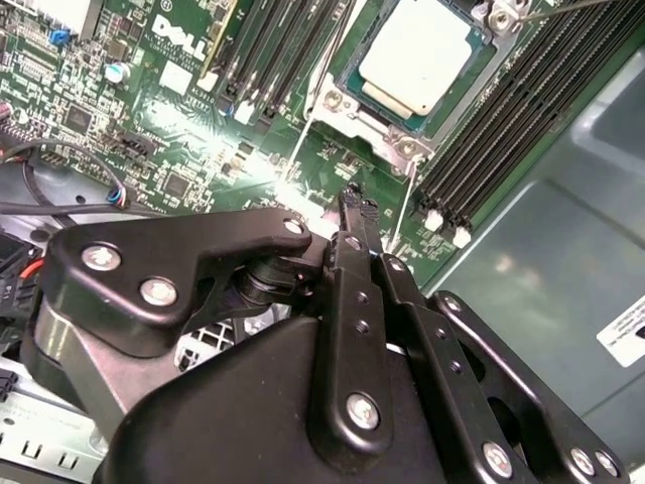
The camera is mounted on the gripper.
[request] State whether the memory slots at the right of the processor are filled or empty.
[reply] They look empty.
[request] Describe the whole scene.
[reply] A black robotic gripper with jointed, bolted links reaches over a green Dell circuit board inside a metal chassis. A processor with a pale metal lid sits in a socket near the top, with rows of black memory slots on either side. Some cables are visible at the left, and a bare grey metal panel with a white label is at the right.
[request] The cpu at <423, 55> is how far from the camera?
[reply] 18.7 centimeters
